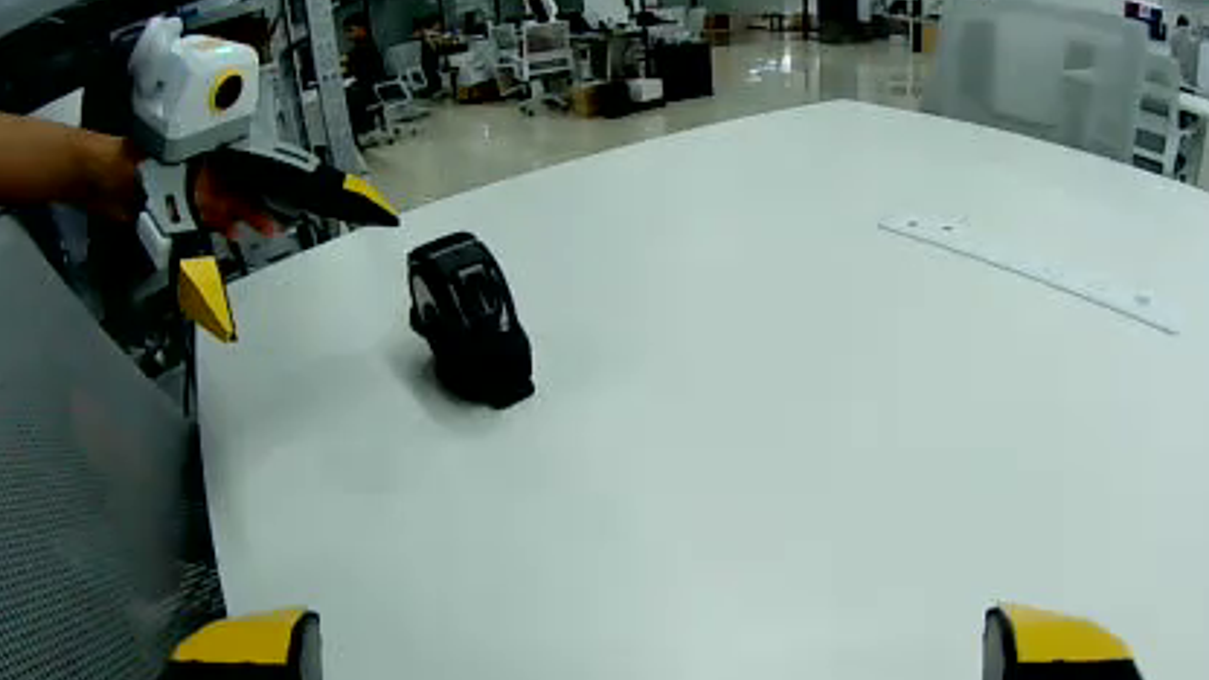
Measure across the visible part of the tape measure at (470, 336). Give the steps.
Physical size ≈ 10.6 cm
Edge pixels: (435, 239), (497, 408)
Size in pixels = √((497 - 435)² + (408 - 239)²) = 180 px
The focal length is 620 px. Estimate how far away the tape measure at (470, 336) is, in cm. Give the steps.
Depth = focal length × physical size / size in pixels = 620 × 10.6 / 180 = 36.5 cm
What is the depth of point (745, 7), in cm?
544.7
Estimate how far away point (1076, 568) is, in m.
0.210
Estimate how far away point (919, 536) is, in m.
0.243
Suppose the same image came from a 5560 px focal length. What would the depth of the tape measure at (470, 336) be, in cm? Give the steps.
Depth = focal length × physical size / size in pixels = 5560 × 10.6 / 180 = 327.4 cm
